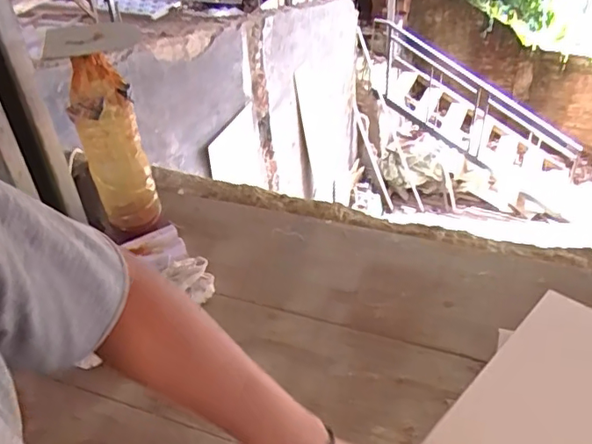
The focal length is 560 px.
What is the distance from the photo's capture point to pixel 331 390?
668 mm

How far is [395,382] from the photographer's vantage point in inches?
26.92

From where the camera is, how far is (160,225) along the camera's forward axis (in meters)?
0.909

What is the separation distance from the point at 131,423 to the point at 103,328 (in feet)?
0.983

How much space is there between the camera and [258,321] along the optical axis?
767 mm

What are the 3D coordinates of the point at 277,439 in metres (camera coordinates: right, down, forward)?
(-0.015, 0.173, 0.446)

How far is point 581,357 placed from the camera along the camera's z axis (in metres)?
0.609

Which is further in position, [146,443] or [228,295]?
[228,295]

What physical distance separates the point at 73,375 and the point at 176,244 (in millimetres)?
245

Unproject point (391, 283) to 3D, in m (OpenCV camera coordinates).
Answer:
(0.134, 0.087, 0.790)

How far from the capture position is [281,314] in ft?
2.544

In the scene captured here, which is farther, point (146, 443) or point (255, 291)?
point (255, 291)

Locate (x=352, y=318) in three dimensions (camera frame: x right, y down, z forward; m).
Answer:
(0.076, 0.130, 0.753)

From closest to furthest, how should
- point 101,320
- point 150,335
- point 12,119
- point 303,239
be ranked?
point 101,320
point 150,335
point 12,119
point 303,239

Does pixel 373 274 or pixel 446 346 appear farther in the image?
pixel 373 274

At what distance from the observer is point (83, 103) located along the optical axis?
2.468 ft

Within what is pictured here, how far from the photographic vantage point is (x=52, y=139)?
33.08 inches

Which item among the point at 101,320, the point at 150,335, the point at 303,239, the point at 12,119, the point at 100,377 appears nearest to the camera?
the point at 101,320

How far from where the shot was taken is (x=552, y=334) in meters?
0.640

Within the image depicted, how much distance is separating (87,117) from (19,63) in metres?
0.119

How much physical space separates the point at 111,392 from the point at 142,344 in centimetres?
28.6

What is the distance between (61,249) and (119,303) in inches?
2.64

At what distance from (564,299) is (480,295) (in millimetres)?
110
